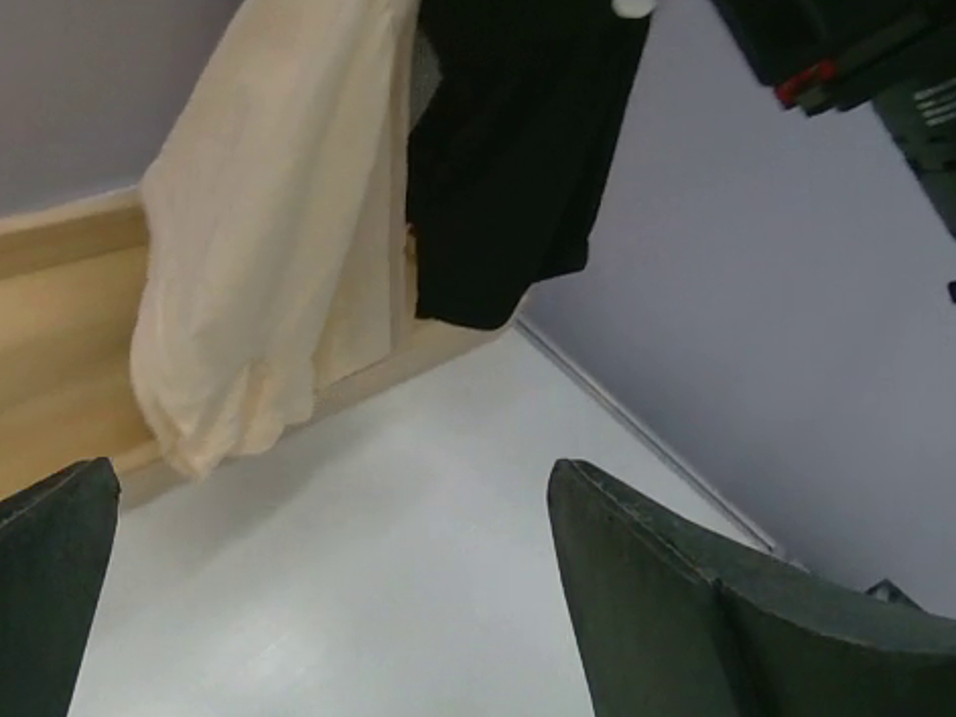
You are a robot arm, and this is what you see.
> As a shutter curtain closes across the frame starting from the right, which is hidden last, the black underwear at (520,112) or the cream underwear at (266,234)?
The cream underwear
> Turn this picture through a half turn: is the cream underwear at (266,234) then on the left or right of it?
Right
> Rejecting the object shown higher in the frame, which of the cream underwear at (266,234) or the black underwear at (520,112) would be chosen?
The cream underwear
